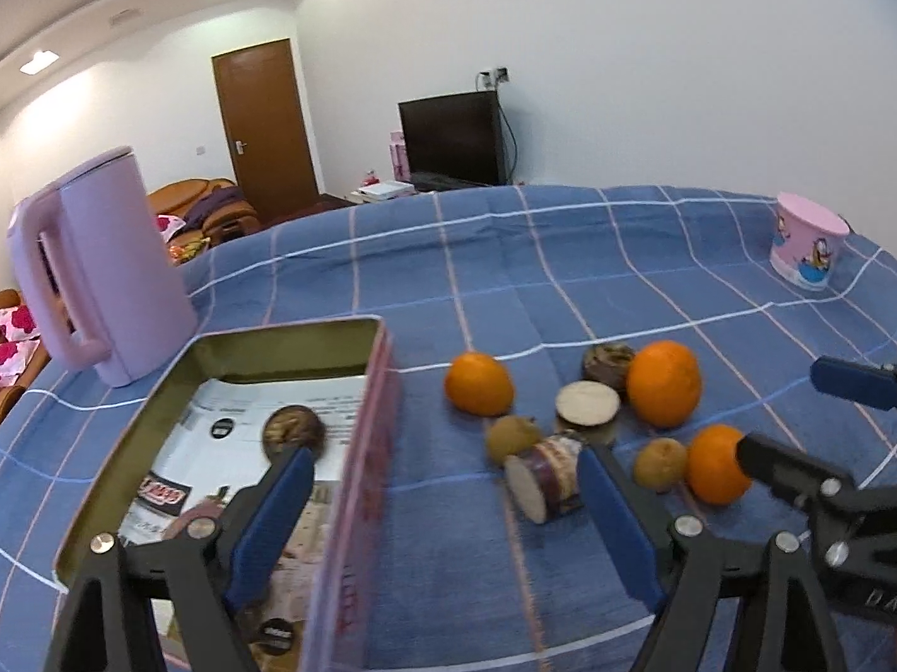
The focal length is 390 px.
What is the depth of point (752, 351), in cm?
21.9
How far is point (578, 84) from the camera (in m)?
1.10
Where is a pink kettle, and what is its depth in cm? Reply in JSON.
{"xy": [123, 293], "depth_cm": 25.9}
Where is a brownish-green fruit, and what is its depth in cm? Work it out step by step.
Position in the image: (515, 432)
Edge pixels: (487, 450), (534, 420)
Size in pixels = √((534 − 487)² + (450 − 420)²) = 56 px
Real size ≈ 2.6 cm
Distance from the camera = focal length × real size / size in pixels = 390 × 2.6 / 56 = 18.1 cm
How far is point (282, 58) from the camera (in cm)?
301.8
